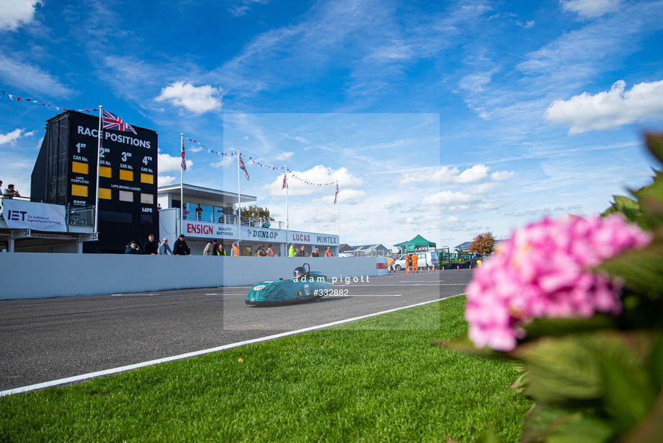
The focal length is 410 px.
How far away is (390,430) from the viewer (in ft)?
7.38

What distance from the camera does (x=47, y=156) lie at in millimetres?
25125

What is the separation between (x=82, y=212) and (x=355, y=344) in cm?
2216

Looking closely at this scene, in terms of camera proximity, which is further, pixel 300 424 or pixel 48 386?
pixel 48 386

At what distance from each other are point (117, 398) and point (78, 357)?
1988 millimetres

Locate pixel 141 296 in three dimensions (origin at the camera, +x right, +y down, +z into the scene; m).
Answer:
(-5.87, 2.33, 12.76)

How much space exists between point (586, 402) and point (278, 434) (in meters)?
2.09

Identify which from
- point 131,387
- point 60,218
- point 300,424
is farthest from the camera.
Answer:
point 60,218

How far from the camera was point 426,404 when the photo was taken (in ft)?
8.56

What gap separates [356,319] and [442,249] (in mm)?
43099

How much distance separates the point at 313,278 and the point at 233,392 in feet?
26.5

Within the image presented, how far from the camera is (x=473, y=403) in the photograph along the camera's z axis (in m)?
2.60

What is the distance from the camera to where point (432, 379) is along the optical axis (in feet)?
10.3

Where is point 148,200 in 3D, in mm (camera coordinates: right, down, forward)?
(-12347, -1383, 27797)

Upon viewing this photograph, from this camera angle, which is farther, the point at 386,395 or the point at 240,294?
the point at 240,294

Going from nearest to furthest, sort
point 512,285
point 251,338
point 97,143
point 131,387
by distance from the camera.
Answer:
point 512,285 < point 131,387 < point 251,338 < point 97,143

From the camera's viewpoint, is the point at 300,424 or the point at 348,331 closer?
the point at 300,424

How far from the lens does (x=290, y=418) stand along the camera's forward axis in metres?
2.47

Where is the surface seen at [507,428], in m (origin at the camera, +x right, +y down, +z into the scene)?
(0.92, 1.08, 2.16)

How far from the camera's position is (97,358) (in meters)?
4.38

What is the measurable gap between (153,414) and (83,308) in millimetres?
8135

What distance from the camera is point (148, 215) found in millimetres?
27797

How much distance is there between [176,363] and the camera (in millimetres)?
3877
